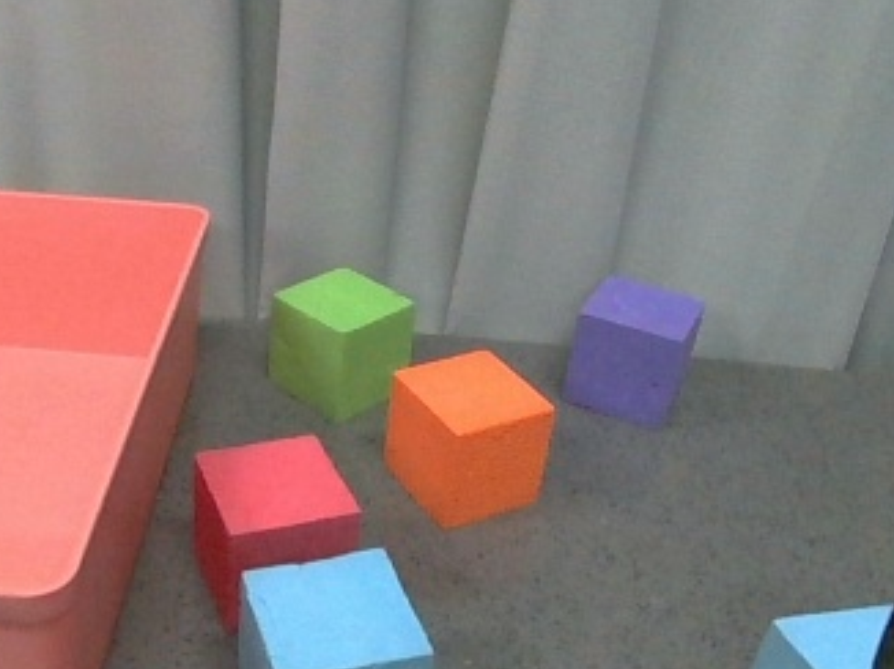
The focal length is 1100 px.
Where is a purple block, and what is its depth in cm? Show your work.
Position in the image: (634, 327)
Opposite edges: (612, 416), (649, 287)
Size in the image = sqrt((649 - 612)^2 + (416 - 287)^2) = 134 px
True size: about 7.9 cm
Depth = focal length * true size / size in the image = 1100 * 7.9 / 134 = 64.9 cm
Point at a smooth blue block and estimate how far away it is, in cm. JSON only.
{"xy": [330, 637], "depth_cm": 41.0}
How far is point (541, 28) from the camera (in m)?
0.596
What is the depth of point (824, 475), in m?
0.618
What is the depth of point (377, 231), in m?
0.688
